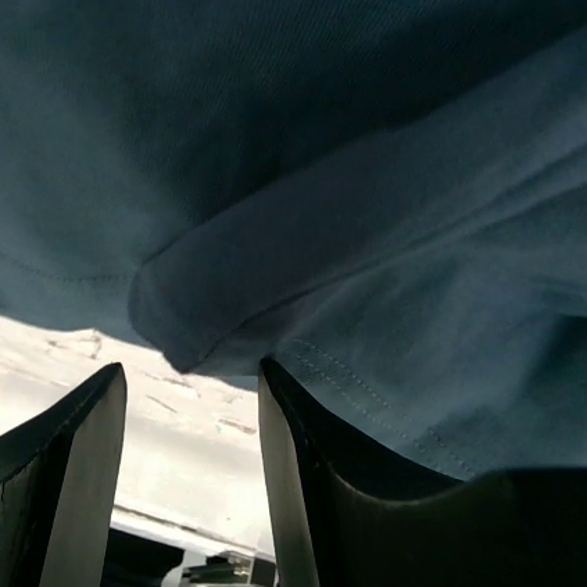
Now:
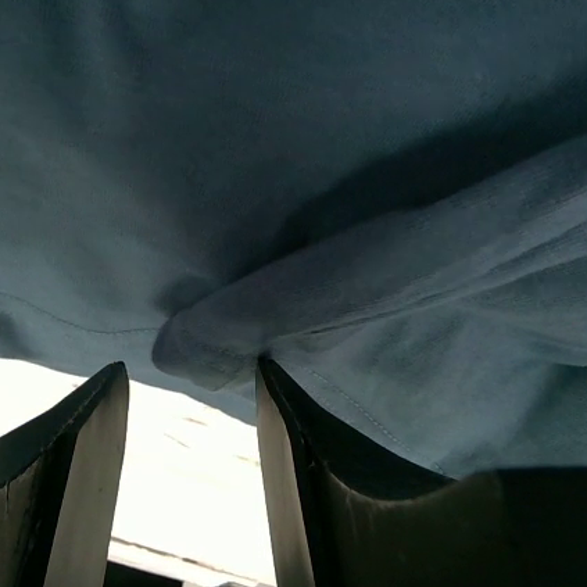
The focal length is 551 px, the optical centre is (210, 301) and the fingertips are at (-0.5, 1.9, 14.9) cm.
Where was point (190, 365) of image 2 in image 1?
[169, 330]
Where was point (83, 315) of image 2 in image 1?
[45, 260]
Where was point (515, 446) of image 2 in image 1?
[517, 409]
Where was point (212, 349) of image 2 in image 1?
[190, 312]
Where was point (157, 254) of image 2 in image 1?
[116, 187]
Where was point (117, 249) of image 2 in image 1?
[72, 181]
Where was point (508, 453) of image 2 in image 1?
[510, 416]
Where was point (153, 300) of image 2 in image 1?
[118, 242]
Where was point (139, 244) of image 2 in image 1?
[95, 175]
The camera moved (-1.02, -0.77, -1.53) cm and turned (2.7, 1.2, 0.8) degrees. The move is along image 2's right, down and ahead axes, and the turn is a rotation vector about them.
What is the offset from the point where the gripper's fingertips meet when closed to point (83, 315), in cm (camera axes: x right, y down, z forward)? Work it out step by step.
In image 1: (45, 260)
Lens distortion: small
Without the rotation = (45, 260) rotated by (-2.7, -1.2, -0.8) degrees = (32, 288)
Disparity in x = 32 - 83 = -51 px
Pixels from centre = 32 - 210 = -178 px
Depth = (focal length × move right - pixels from centre × move ahead) / disparity = (551 × (-1.02) - (-178) × (-1.53)) / (-51) = (-562.02 - 272.34) / (-51) = -834.36 / (-51) = 16.4 cm
Right of the camera = (x - centre x) × depth / focal length = (83 - 210) × 16.4 / 551 = -3.8 cm
Down from the camera = (y - centre y) × depth / focal length = (315 - 301) × 16.4 / 551 = 0.4 cm
Offset = (right, down, depth) - fingertips = (-3.8, 0.4, 16.4) - (-0.5, 1.9, 14.9) = (-3.3, -1.5, 1.5) cm
Would closing now pinch that exact spot? no
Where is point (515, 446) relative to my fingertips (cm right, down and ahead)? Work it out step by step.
In image 1: (517, 409)
Lens distortion: small
Without the rotation = (517, 409) rotated by (-2.7, -1.2, -0.8) degrees = (507, 431)
Disparity in y = 431 - 446 = -15 px
Pixels from centre = 431 - 301 = 130 px
Depth = (focal length × move down - pixels from centre × move ahead) / disparity = (551 × (-0.77) - 130 × (-1.53)) / (-15) = (-424.27 - (-198.9)) / (-15) = -225.37 / (-15) = 15.0 cm
Right of the camera = (x - centre x) × depth / focal length = (515 - 210) × 15.0 / 551 = 8.3 cm
Down from the camera = (y - centre y) × depth / focal length = (446 - 301) × 15.0 / 551 = 3.9 cm
Offset = (right, down, depth) - fingertips = (8.3, 3.9, 15.0) - (-0.5, 1.9, 14.9) = (8.8, 2.0, 0.1) cm
Would closing now pinch that exact spot? no
